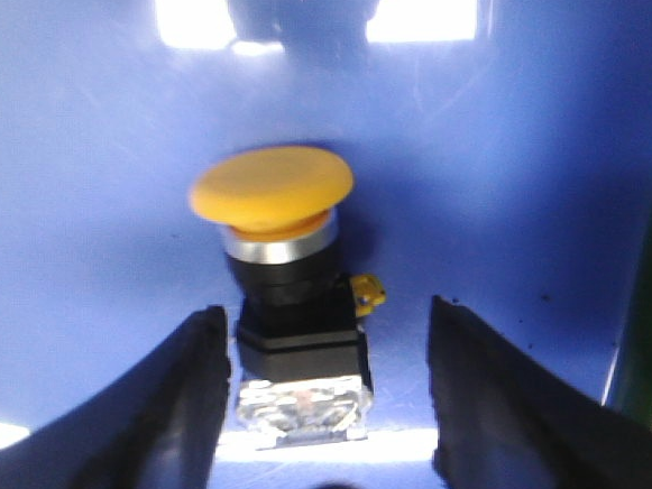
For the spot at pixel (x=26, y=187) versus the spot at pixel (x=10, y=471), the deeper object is the spot at pixel (x=26, y=187).
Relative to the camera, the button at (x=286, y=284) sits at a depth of 13.0 centimeters.
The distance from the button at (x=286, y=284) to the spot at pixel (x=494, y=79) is 7.4 centimeters.
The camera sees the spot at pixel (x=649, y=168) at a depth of 14.7 centimeters.
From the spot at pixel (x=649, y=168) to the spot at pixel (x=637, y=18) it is 3.9 centimeters.
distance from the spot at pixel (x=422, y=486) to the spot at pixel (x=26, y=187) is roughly 15.7 centimeters
